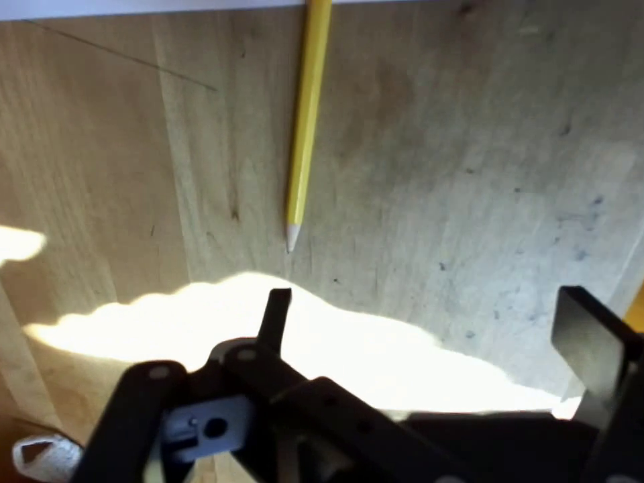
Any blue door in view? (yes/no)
no

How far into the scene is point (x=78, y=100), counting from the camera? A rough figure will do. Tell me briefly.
0.20 meters, roughly.

